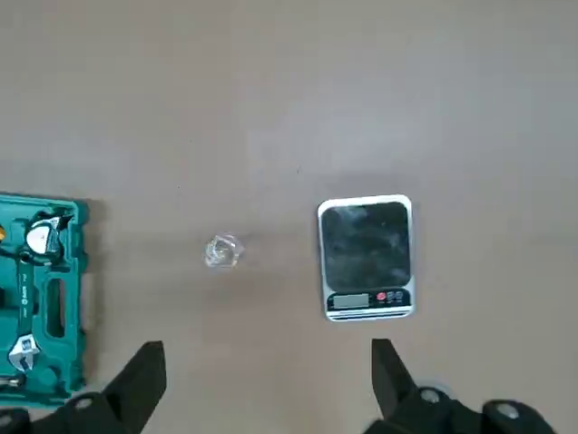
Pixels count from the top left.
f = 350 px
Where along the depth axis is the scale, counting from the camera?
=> 56.3 centimetres.
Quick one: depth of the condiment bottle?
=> Not found.
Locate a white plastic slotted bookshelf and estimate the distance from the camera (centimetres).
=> White plastic slotted bookshelf not visible.
